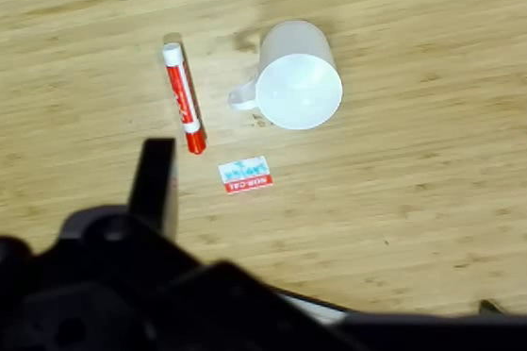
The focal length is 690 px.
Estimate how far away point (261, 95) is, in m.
0.588
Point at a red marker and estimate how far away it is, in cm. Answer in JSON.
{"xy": [174, 56], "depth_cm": 64.7}
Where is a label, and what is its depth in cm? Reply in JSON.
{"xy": [245, 174], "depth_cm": 73.0}
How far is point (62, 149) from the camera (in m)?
0.721
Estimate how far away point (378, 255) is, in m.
0.782
